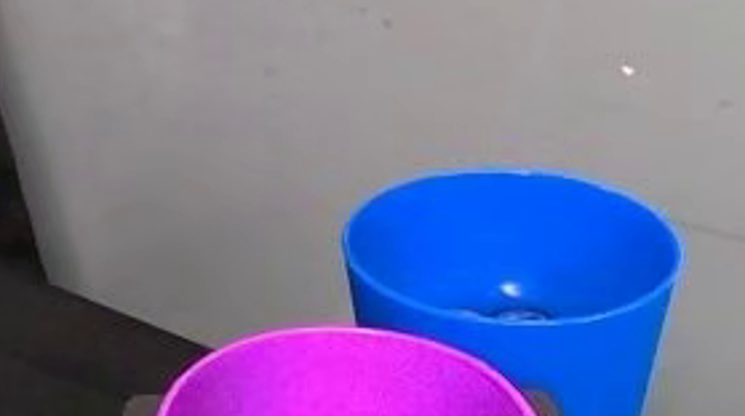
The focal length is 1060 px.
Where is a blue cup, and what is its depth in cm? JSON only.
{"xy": [540, 273], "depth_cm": 22.9}
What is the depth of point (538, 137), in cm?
64.7
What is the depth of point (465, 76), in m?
0.66
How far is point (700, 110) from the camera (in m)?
0.57
